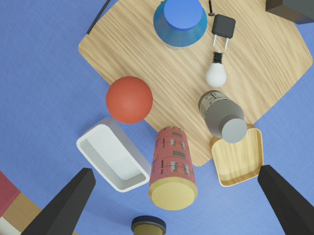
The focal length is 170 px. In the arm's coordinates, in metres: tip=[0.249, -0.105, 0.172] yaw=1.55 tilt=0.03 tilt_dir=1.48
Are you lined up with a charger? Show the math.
Charger: pixel (223, 28)
Spot straight below the gripper: (172, 98)
Gap right in the picture ≈ 0.076 m
Gap up in the picture ≈ 0.109 m
Picture right, in the arm's axes = (cos(yaw), sin(yaw)) = (cos(1.55), sin(1.55)) = (0.021, 1.000)
Picture up, in the arm's axes = (-sin(yaw), cos(yaw)) = (-1.000, 0.021)
Move = gap right * picture right + gap up * picture up = 0.076 * (0.021, 1.000) + 0.109 * (-1.000, 0.021) = (-0.107, 0.078) m
New position = tip + move = (0.249, -0.105) + (-0.107, 0.078) = (0.142, -0.027) m
Distance to move = sqrt((-0.107)^2 + 0.078^2) = 0.132 m
Lined up (within 0.02 m)? 0.132 >= 0.02, so no
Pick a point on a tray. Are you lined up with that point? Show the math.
Tray: pixel (114, 156)
Spot straight below the gripper: (172, 98)
Gap right in the picture ≈ -0.111 m
Gap up in the picture ≈ -0.109 m
Picture right, in the arm's axes = (cos(yaw), sin(yaw)) = (cos(1.55), sin(1.55)) = (0.021, 1.000)
Picture up, in the arm's axes = (-sin(yaw), cos(yaw)) = (-1.000, 0.021)
Move = gap right * picture right + gap up * picture up = -0.111 * (0.021, 1.000) + (-0.109) * (-1.000, 0.021) = (0.107, -0.113) m
New position = tip + move = (0.249, -0.105) + (0.107, -0.113) = (0.356, -0.218) m
Distance to move = sqrt(0.107^2 + (-0.113)^2) = 0.156 m
Lined up (within 0.02 m)? 0.156 >= 0.02, so no
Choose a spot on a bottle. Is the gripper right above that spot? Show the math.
Bottle: pixel (222, 116)
Spot straight below the gripper: (172, 98)
Gap right in the picture ≈ 0.056 m
Gap up in the picture ≈ -0.001 m
Picture right, in the arm's axes = (cos(yaw), sin(yaw)) = (cos(1.55), sin(1.55)) = (0.021, 1.000)
Picture up, in the arm's axes = (-sin(yaw), cos(yaw)) = (-1.000, 0.021)
Move = gap right * picture right + gap up * picture up = 0.056 * (0.021, 1.000) + (-0.001) * (-1.000, 0.021) = (0.002, 0.056) m
New position = tip + move = (0.249, -0.105) + (0.002, 0.056) = (0.251, -0.049) m
Distance to move = sqrt(0.002^2 + 0.056^2) = 0.056 m
Lined up (within 0.02 m)? 0.056 >= 0.02, so no
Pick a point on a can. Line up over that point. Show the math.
Can: pixel (172, 171)
Spot straight below the gripper: (172, 98)
Gap right in the picture ≈ -0.002 m
Gap up in the picture ≈ -0.046 m
Picture right, in the arm's axes = (cos(yaw), sin(yaw)) = (cos(1.55), sin(1.55)) = (0.021, 1.000)
Picture up, in the arm's axes = (-sin(yaw), cos(yaw)) = (-1.000, 0.021)
Move = gap right * picture right + gap up * picture up = -0.002 * (0.021, 1.000) + (-0.046) * (-1.000, 0.021) = (0.046, -0.003) m
New position = tip + move = (0.249, -0.105) + (0.046, -0.003) = (0.295, -0.108) m
Distance to move = sqrt(0.046^2 + (-0.003)^2) = 0.046 m
Already lined up (within 0.02 m)? 0.046 >= 0.02, so no
